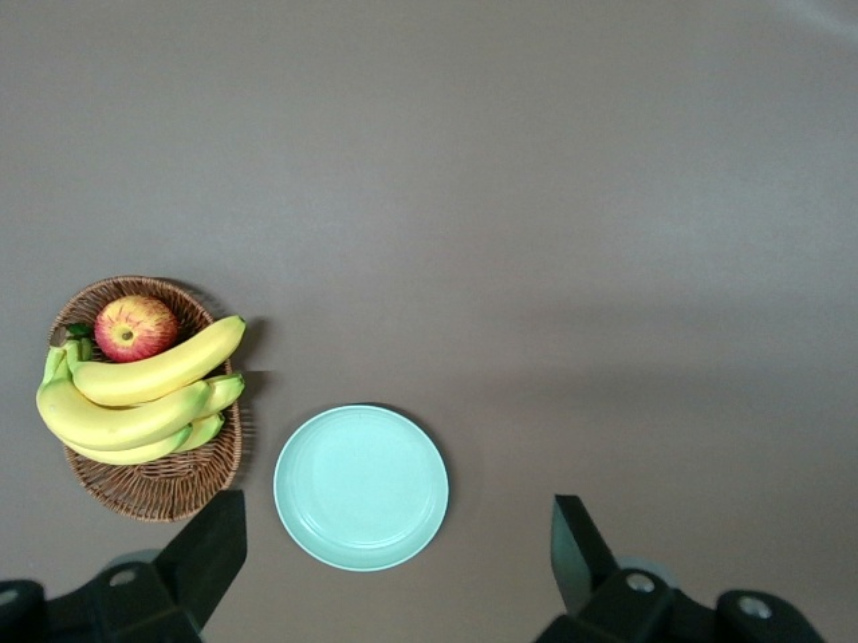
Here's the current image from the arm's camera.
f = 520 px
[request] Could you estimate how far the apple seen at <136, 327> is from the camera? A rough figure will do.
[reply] roughly 20 inches
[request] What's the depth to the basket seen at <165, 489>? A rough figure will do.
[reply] roughly 24 inches
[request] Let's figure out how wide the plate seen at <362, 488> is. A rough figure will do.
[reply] roughly 8 inches
